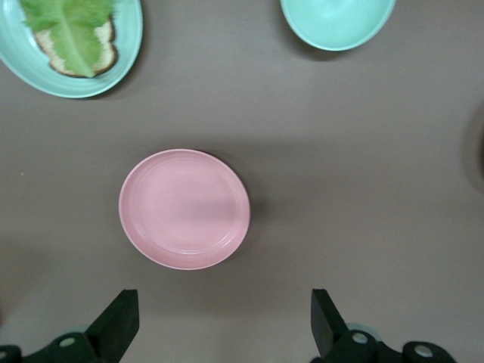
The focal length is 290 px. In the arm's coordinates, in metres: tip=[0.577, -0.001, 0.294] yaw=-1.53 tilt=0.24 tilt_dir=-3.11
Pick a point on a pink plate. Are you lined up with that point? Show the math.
Pink plate: pixel (185, 209)
Going straight down, the gripper lands at: (237, 162)
Offset right in the image ≈ -0.084 m
Offset up in the image ≈ -0.074 m
Image right, in the arm's axes = (cos(yaw), sin(yaw)) = (cos(-1.53), sin(-1.53)) = (0.041, -0.999)
Image up, in the arm's axes = (-sin(yaw), cos(yaw)) = (0.999, 0.041)
Move = offset right × image right + offset up × image up = -0.084 × (0.041, -0.999) + (-0.074) × (0.999, 0.041) = (-0.077, 0.081) m
Goal = tip + move = (0.577, -0.001) + (-0.077, 0.081) = (0.500, 0.080) m
Distance to move = √((-0.077)² + 0.081²) = 0.112 m
Lined up (within 0.02 m)? 0.112 ≥ 0.02, so no
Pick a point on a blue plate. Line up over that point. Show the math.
Blue plate: pixel (20, 53)
Going straight down, the gripper lands at: (237, 162)
Offset right in the image ≈ -0.283 m
Offset up in the image ≈ 0.160 m
Image right, in the arm's axes = (cos(yaw), sin(yaw)) = (cos(-1.53), sin(-1.53)) = (0.041, -0.999)
Image up, in the arm's axes = (-sin(yaw), cos(yaw)) = (0.999, 0.041)
Move = offset right × image right + offset up × image up = -0.283 × (0.041, -0.999) + 0.160 × (0.999, 0.041) = (0.148, 0.289) m
Goal = tip + move = (0.577, -0.001) + (0.148, 0.289) = (0.725, 0.288) m
Distance to move = √(0.148² + 0.289²) = 0.325 m
Already lined up (within 0.02 m)? 0.325 ≥ 0.02, so no
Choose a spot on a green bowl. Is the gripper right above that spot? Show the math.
Green bowl: pixel (335, 26)
Going straight down, the gripper lands at: (237, 162)
Offset right in the image ≈ 0.135 m
Offset up in the image ≈ 0.185 m
Image right, in the arm's axes = (cos(yaw), sin(yaw)) = (cos(-1.53), sin(-1.53)) = (0.041, -0.999)
Image up, in the arm's axes = (-sin(yaw), cos(yaw)) = (0.999, 0.041)
Move = offset right × image right + offset up × image up = 0.135 × (0.041, -0.999) + 0.185 × (0.999, 0.041) = (0.190, -0.127) m
Goal = tip + move = (0.577, -0.001) + (0.190, -0.127) = (0.767, -0.128) m
Distance to move = √(0.190² + (-0.127)²) = 0.229 m
Lined up (within 0.02 m)? 0.229 ≥ 0.02, so no
